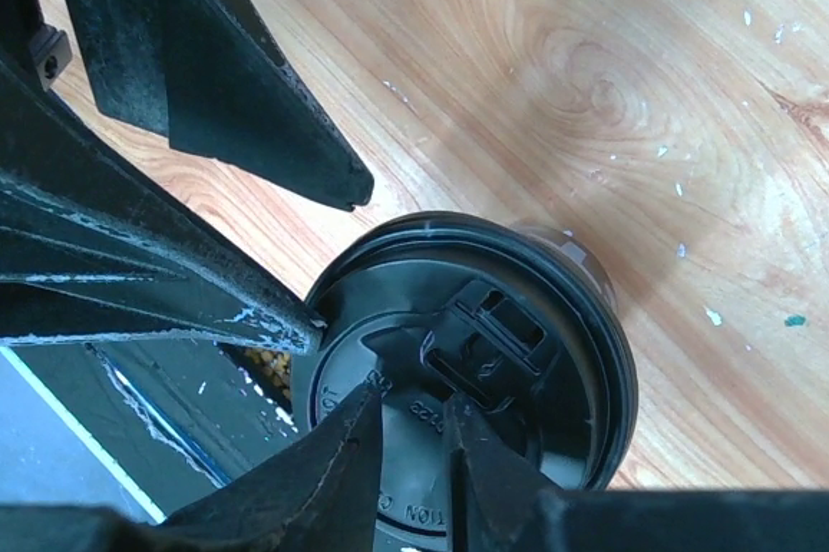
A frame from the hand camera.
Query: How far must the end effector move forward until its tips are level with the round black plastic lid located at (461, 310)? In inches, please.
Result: 0.3
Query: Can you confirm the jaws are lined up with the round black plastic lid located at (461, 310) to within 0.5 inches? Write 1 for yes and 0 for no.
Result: 0
